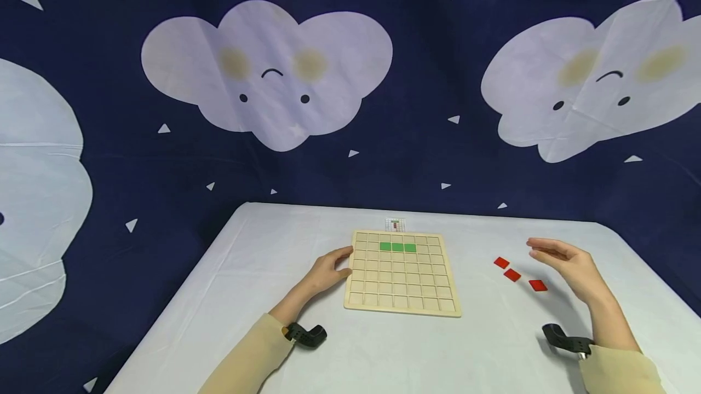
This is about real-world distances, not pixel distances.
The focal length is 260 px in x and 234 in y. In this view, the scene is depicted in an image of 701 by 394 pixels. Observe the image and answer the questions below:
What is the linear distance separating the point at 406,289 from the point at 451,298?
86 mm

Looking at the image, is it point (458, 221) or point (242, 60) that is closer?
point (242, 60)

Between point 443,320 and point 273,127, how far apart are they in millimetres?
554

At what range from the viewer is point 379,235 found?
2.117 ft

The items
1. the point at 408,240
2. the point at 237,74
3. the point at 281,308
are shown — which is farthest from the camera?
the point at 408,240

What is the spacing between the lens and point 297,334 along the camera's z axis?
0.42 m

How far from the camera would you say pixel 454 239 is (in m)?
0.62

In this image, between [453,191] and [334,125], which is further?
[453,191]

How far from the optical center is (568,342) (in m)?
0.39

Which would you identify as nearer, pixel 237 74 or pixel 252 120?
pixel 237 74

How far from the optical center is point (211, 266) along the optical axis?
0.58 m

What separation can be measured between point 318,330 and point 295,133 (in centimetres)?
44.0

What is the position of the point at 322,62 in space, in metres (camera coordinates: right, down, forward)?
(-0.049, -0.275, 0.474)

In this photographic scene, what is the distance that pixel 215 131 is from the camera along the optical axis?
58.8 centimetres

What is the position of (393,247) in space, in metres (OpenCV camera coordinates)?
(0.105, 0.132, 0.613)

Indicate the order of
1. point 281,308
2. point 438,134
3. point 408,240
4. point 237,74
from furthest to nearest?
point 408,240 > point 438,134 > point 237,74 > point 281,308

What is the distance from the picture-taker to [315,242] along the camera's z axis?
24.77 inches

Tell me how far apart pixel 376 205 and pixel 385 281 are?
0.25 m

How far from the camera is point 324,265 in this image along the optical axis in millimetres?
508

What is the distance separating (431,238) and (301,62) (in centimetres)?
50.9

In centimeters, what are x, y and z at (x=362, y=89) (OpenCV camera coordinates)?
(2.6, -23.6, 50.8)

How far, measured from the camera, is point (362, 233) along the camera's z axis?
2.125 ft

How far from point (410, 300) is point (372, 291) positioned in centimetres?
7.5
